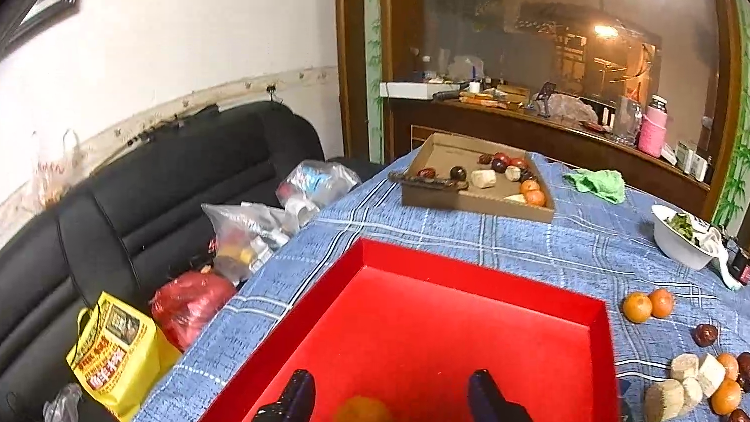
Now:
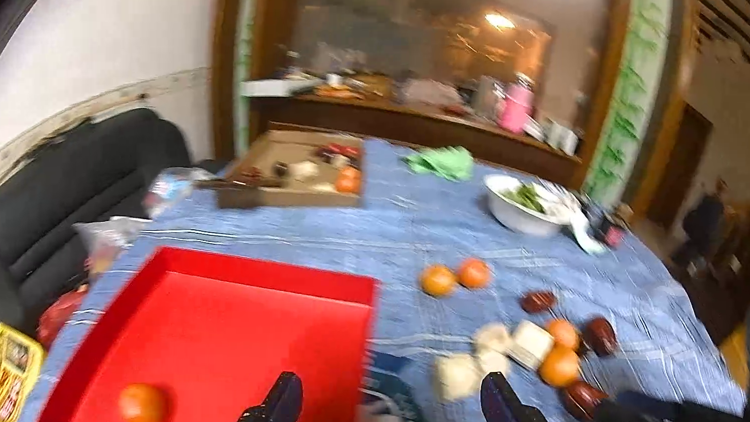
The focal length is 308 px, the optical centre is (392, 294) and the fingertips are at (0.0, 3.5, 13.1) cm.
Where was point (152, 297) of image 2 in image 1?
[346, 292]
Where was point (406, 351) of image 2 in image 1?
[623, 373]
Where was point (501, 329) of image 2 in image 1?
[695, 359]
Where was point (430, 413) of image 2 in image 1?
out of view
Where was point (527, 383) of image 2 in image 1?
[705, 411]
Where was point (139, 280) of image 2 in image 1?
[334, 272]
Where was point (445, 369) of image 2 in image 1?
[665, 393]
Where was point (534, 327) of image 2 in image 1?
[713, 359]
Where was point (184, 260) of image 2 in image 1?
[386, 255]
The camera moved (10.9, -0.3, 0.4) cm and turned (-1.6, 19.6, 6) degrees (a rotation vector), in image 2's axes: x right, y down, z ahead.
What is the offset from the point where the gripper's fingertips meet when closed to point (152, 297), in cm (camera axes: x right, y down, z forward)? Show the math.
In image 1: (346, 292)
Lens distortion: too large to triangulate
Depth by eye ~ 24.0 cm
Right of the camera ~ -24.1 cm
Down from the camera ~ 0.3 cm
From the fingertips = (right, down, depth) - fingertips = (-24.1, 0.3, 24.0) - (0.0, 3.5, 13.1) = (-24.1, -3.2, 10.9) cm
Between the fingers? no
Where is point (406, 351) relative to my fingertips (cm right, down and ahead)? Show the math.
In image 1: (623, 373)
Lens distortion: too large to triangulate
Depth by eye ~ 25.0 cm
Right of the camera = (x - centre x) * depth / focal length = (406 - 392) * 25.0 / 308 = 1.1 cm
Down from the camera = (y - centre y) * depth / focal length = (351 - 294) * 25.0 / 308 = 4.6 cm
From the fingertips = (right, down, depth) - fingertips = (1.1, 4.6, 25.0) - (0.0, 3.5, 13.1) = (1.1, 1.1, 11.9) cm
Between the fingers? no
